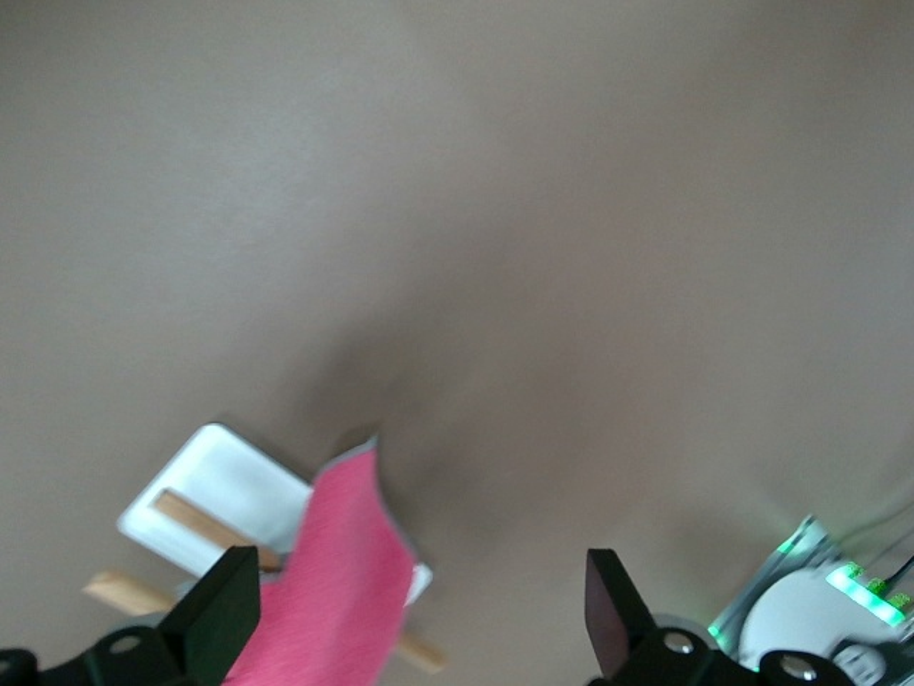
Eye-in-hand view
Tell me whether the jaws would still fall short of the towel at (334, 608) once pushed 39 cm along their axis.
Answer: no
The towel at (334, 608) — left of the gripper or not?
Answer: yes
